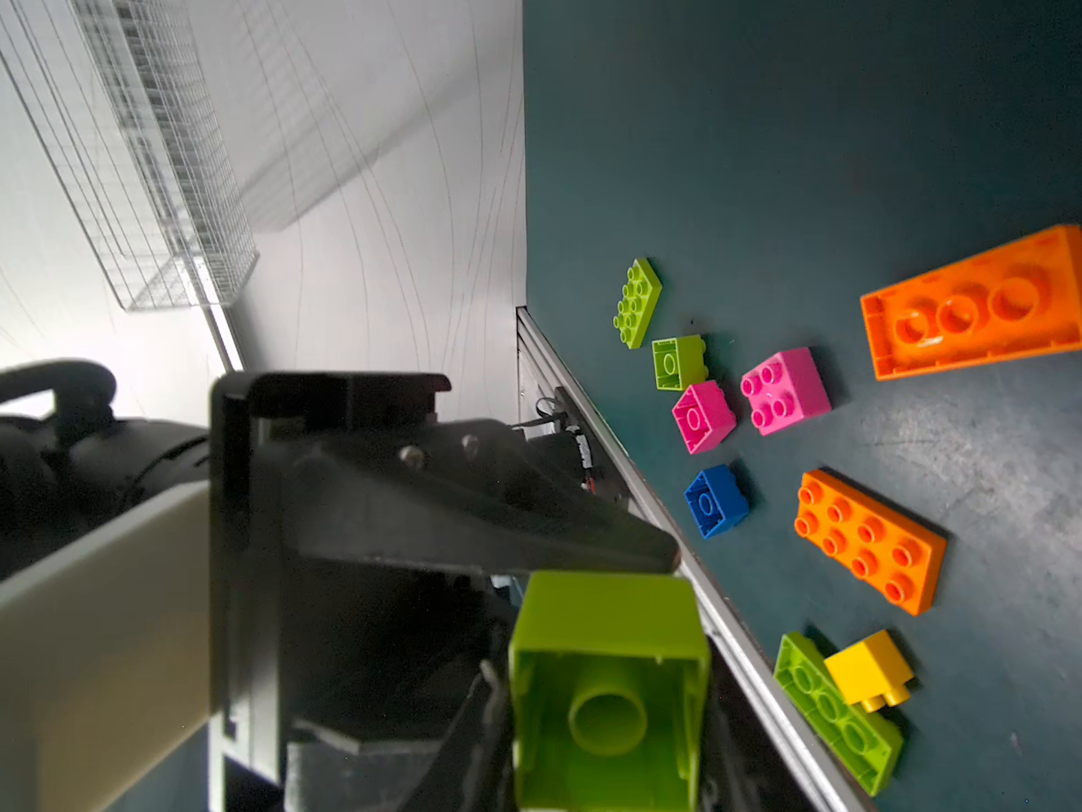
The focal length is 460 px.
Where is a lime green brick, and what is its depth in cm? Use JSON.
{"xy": [606, 699], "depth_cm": 8.0}
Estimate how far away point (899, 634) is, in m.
0.205
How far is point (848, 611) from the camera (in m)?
0.229
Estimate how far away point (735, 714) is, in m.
0.073
